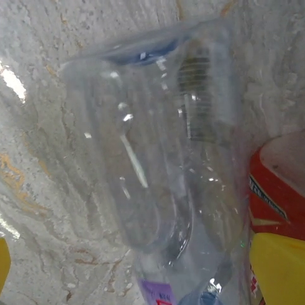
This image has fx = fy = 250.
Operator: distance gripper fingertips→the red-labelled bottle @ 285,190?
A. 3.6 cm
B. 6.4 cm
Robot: B. 6.4 cm
